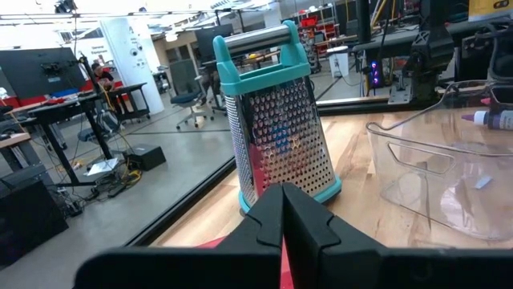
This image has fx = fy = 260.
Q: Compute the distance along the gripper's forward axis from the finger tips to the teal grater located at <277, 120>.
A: 22.1 centimetres
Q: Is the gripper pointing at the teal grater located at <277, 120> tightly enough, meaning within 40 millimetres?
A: yes
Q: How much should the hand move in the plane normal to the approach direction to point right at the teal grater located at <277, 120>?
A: right 1.3 centimetres, down 2.5 centimetres
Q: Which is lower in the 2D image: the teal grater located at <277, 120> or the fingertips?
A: the fingertips
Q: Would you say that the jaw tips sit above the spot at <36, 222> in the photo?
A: yes
